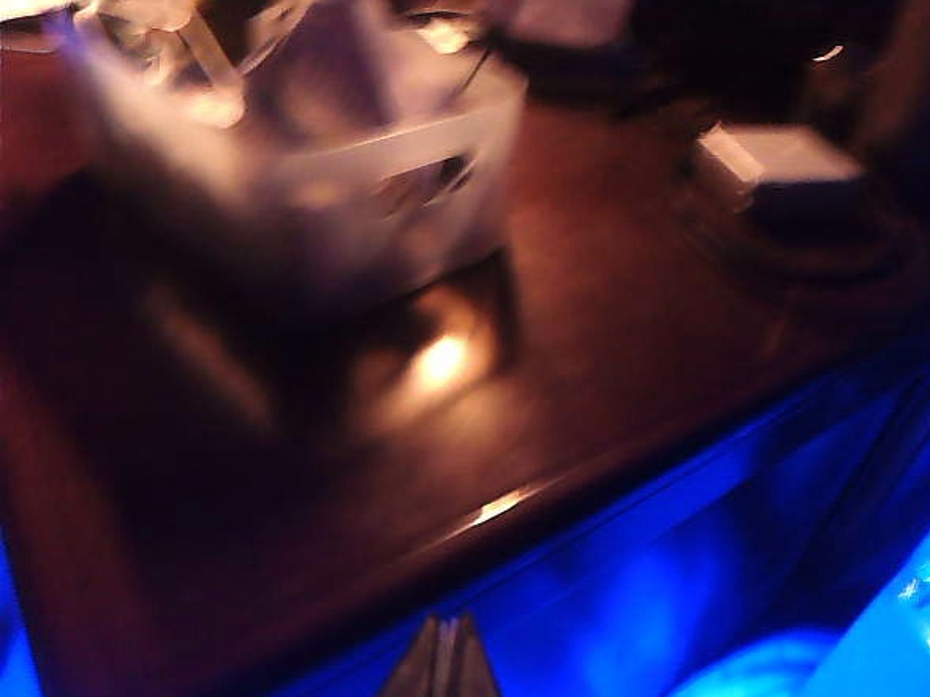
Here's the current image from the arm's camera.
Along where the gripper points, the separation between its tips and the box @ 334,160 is 21.6 cm.
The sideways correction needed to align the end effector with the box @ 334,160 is 6.6 cm to the left.
